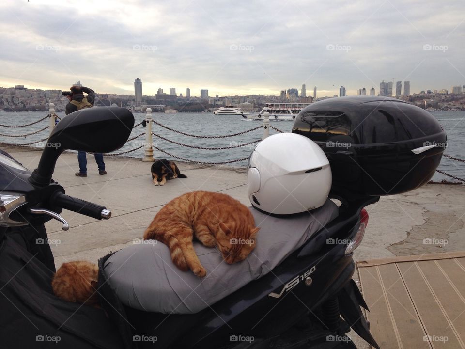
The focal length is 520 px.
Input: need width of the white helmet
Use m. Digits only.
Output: 0.24
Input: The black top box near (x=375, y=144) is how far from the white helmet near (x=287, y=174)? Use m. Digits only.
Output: 0.30
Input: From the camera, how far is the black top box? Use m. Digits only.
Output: 1.56
